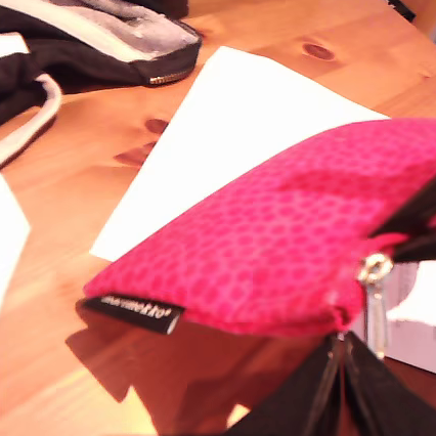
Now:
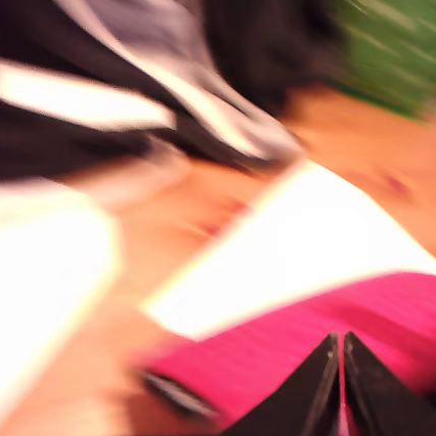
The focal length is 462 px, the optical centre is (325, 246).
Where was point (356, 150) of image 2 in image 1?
[257, 24]
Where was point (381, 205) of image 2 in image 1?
[303, 75]
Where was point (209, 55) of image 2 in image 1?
out of view
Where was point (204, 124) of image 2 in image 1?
[72, 40]
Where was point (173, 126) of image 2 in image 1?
[38, 53]
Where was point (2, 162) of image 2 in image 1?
out of view
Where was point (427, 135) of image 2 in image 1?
out of view
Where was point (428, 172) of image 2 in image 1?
[341, 27]
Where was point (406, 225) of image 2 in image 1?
[336, 89]
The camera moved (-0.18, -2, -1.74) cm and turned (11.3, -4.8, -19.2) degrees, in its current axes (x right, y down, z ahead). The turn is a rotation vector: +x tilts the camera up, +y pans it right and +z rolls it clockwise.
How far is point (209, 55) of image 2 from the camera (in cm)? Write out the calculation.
Match in image 1: out of view, so can't triangulate
Depth ≈ 35.9 cm
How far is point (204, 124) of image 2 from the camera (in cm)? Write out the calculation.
Match in image 1: (72, 40)
Lens distortion: small
With the camera's turn undone = (72, 40) rotated by (-11.3, 4.8, 19.2) degrees = (194, 89)
Parallax in y = 89 − 124 = -35 px
Pixels from centre = 89 − 246 = -157 px
Depth = (focal length × move down − pixels from centre × move ahead) / parallax = (462 × (-2) − (-157) × (-1.74)) / (-35) = (-924 − 273.18) / (-35) = -1197.18 / (-35) = 34.2 cm
